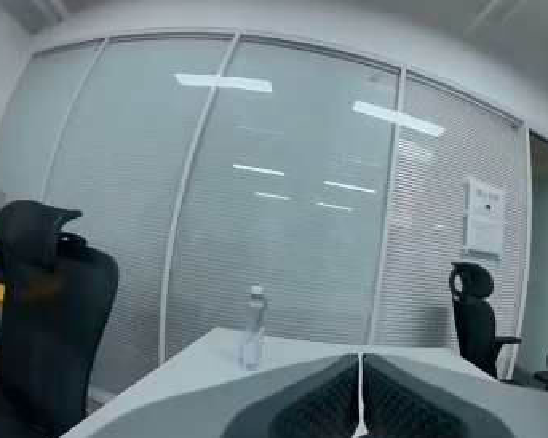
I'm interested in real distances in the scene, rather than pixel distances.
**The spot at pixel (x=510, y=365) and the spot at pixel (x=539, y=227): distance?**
129.5cm

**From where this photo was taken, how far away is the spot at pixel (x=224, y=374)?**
58.4cm

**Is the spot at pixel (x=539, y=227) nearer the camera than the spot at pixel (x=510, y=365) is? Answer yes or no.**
No

